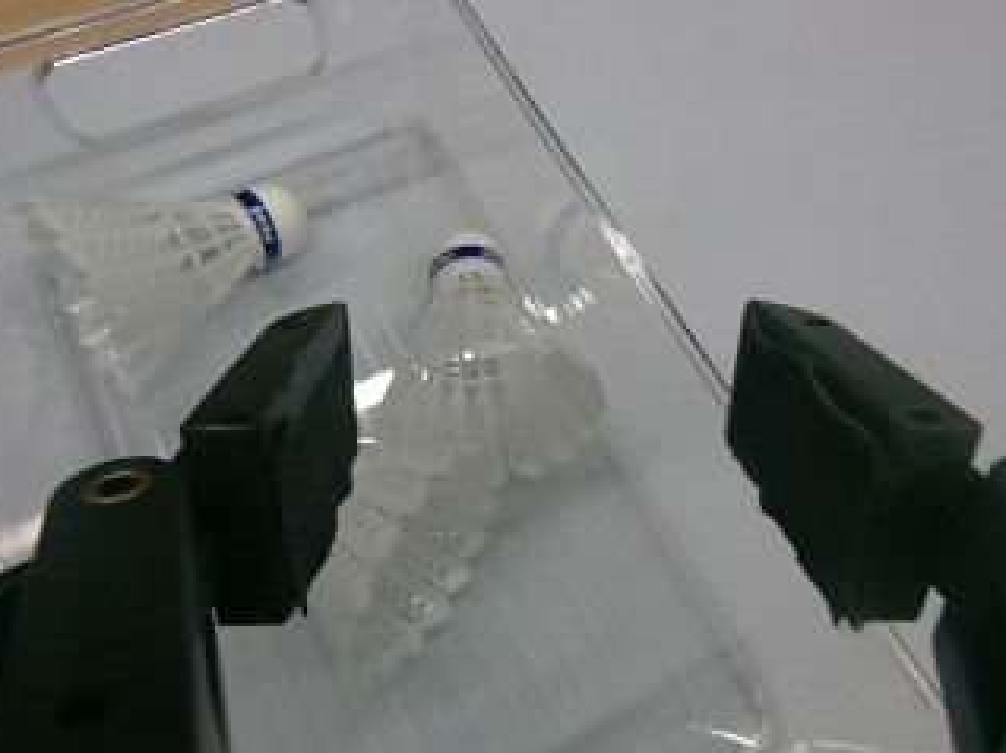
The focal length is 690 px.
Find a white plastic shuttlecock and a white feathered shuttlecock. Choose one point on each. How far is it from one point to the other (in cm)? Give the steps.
White plastic shuttlecock: at (495, 393), depth ~ 18.1 cm
White feathered shuttlecock: at (378, 548), depth ~ 15.1 cm
Difference in the image plane ~ 4.2 cm
Depth difference = 18.1 - 15.1 = 3.0 cm
Straight-line distance = sqrt(difference in the image plane**2 + depth difference**2) = sqrt(4.2**2 + 3.0**2) = 5.2 cm
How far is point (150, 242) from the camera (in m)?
0.191
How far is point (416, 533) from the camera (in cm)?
20.8
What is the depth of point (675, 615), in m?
0.211
